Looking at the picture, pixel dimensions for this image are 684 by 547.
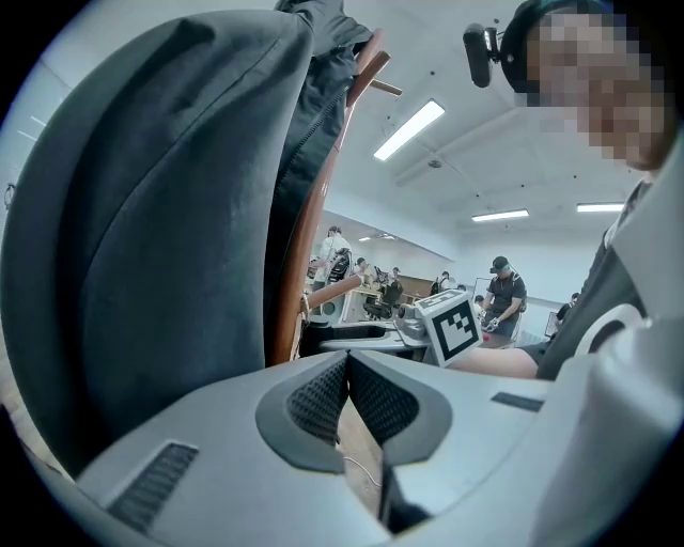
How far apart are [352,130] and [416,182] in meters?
1.915

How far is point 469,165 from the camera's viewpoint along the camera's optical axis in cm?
226.7

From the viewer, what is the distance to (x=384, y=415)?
0.068m

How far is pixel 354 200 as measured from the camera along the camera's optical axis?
10.792ft

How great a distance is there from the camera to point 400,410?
0.190 ft

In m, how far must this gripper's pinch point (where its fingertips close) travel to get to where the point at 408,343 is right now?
0.083

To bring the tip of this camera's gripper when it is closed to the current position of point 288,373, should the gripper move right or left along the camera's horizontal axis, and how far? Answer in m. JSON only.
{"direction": "left", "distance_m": 0.037}

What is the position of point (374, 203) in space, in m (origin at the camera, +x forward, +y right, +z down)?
(3.448, 0.677, -1.551)

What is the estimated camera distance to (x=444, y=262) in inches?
192.11

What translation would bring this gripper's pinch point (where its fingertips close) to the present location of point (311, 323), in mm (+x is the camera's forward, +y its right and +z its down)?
(92, -51, 13)

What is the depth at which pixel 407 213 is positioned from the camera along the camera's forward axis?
375.5cm

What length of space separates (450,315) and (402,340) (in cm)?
6.0

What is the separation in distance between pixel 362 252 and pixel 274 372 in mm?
4564

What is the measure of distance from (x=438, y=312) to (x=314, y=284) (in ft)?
6.373

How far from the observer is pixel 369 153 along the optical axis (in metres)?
2.875

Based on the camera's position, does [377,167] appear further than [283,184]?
Yes

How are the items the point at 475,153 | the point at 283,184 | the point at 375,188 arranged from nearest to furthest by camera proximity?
1. the point at 283,184
2. the point at 475,153
3. the point at 375,188

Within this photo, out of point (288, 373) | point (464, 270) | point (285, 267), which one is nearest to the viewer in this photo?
point (288, 373)

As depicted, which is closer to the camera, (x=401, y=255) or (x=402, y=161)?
(x=402, y=161)

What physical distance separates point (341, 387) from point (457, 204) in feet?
16.203

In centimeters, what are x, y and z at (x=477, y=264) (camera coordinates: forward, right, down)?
(394.8, 387.6, -22.5)

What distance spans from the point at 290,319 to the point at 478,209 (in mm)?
5065

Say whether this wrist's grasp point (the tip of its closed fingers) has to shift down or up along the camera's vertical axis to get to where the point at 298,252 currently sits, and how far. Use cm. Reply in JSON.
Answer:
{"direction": "up", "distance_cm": 7.4}

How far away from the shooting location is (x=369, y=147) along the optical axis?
271.6 centimetres

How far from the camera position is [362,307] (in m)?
3.633

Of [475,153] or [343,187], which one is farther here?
[343,187]

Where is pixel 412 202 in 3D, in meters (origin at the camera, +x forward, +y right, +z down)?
(3.745, 1.712, -1.774)
